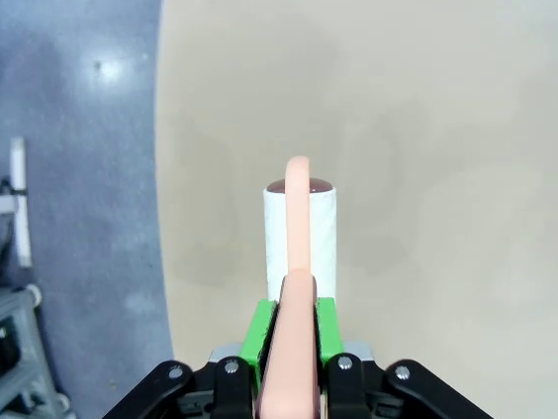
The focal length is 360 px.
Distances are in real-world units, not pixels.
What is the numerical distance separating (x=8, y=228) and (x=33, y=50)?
2.395 feet

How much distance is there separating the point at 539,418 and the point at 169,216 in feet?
1.733

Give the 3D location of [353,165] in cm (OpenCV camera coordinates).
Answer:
(6.5, -3.9, 31.0)

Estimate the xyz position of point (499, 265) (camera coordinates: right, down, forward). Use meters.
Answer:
(0.226, 0.056, 0.319)

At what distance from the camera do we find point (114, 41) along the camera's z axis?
1133 mm

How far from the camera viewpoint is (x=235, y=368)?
0.333 feet

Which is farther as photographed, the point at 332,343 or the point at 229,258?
the point at 229,258

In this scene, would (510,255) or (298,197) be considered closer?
(298,197)

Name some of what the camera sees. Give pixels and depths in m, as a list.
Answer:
- lint roller (302, 234): 0.175 m

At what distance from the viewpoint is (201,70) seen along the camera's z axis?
0.993ft

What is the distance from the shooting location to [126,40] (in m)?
1.134

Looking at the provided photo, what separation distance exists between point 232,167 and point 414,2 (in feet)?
0.801

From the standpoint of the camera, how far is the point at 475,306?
0.321 m

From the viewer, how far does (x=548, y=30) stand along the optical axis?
0.997ft

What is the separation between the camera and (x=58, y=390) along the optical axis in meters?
1.217

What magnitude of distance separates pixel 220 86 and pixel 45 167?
119.6 cm

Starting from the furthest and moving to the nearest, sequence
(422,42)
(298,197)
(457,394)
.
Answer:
(422,42) → (298,197) → (457,394)

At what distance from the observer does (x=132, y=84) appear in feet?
3.761
